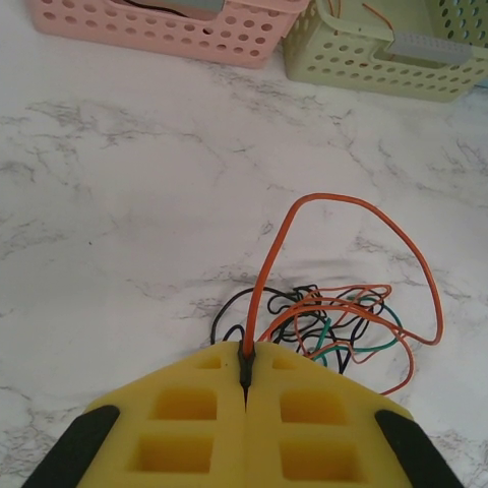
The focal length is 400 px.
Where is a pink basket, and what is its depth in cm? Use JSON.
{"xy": [241, 38], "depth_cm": 32.1}
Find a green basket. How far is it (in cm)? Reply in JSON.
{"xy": [442, 46], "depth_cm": 32.3}
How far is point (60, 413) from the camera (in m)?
0.245
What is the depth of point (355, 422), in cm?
6.2
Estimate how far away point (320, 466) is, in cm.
6.1
